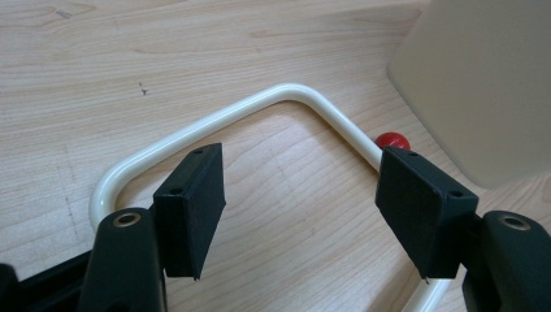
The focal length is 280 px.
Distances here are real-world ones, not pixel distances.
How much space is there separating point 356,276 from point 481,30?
0.568ft

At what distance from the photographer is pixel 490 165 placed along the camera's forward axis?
200 mm

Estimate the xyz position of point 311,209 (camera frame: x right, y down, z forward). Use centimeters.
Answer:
(2.2, 3.3, 17.5)

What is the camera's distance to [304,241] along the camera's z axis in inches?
6.51

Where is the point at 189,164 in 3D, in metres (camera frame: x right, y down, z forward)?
(-0.027, 0.003, 0.087)

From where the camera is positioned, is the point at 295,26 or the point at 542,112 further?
the point at 295,26

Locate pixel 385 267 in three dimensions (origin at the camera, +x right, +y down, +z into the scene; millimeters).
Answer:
(66, 67, 169)

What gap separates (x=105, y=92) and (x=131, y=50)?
0.04 m

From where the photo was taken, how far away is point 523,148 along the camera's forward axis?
7.10 inches

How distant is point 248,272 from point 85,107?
0.14 meters

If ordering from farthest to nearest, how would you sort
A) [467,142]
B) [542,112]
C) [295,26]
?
[295,26] > [467,142] > [542,112]

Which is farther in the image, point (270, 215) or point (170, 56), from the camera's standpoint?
point (170, 56)

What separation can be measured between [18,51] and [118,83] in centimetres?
6.4

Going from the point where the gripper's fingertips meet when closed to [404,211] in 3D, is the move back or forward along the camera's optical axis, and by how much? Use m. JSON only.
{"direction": "back", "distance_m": 0.026}

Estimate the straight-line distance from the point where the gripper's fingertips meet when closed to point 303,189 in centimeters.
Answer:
6.9

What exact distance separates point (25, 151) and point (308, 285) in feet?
0.56

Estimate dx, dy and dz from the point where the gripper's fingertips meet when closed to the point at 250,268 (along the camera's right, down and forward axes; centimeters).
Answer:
(-2.3, 5.3, 3.8)

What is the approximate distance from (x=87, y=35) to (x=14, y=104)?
6.8 centimetres

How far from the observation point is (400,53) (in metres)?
0.23

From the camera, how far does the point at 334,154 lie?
0.654 ft

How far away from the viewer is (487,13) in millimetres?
174

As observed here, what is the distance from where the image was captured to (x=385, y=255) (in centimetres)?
17.2

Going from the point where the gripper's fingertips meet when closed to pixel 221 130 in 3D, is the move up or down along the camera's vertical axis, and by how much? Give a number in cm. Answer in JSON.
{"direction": "up", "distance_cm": 2.4}

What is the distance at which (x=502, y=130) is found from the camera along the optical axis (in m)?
0.19

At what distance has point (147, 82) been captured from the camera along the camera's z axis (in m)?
0.19

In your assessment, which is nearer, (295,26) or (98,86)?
(98,86)

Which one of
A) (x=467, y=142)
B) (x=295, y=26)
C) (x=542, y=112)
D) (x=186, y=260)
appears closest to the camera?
(x=186, y=260)
